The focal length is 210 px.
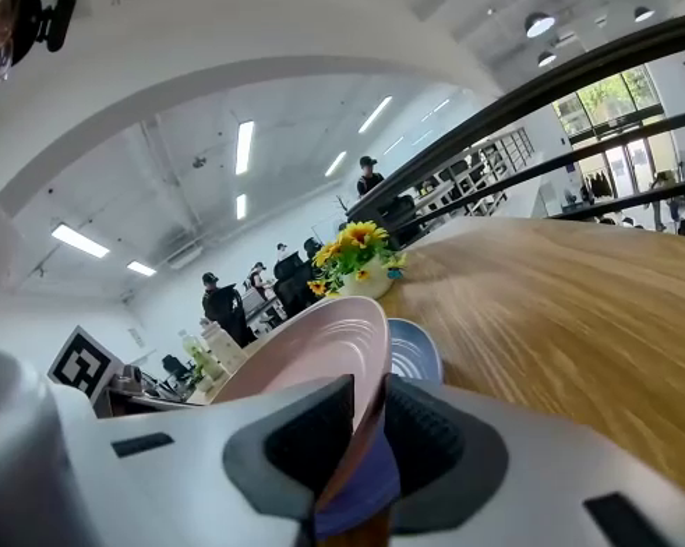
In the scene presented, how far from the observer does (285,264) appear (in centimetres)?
187.8

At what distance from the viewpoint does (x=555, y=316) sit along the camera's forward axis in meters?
0.126

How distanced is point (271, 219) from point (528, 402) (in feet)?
20.044

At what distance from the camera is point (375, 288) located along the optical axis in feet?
1.428

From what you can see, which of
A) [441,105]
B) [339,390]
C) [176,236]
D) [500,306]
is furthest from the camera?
[176,236]

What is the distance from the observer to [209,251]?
504.3cm

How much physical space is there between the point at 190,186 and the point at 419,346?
15.665ft

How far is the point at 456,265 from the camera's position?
0.341 metres

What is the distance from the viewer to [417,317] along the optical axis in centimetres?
28.2

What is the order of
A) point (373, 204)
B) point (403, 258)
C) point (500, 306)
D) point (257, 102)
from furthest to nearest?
point (257, 102) → point (373, 204) → point (403, 258) → point (500, 306)

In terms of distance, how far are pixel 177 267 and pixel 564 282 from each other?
6276 millimetres

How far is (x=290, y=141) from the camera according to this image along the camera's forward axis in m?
4.185

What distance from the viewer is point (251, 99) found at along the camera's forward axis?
2604 millimetres

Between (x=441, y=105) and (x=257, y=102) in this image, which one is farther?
(x=441, y=105)

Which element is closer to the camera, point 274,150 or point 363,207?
point 363,207

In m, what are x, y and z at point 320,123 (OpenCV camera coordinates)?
(-0.574, -3.314, 4.117)

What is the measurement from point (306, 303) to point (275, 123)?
347.2 cm

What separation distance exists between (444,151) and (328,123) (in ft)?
15.723

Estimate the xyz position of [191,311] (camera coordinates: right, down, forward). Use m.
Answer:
(-3.734, 0.927, 4.692)

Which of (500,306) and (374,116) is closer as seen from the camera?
(500,306)

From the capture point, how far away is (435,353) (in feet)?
0.500

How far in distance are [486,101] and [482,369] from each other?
5.760m

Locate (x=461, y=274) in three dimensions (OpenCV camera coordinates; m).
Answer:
(0.191, 0.001, 0.306)
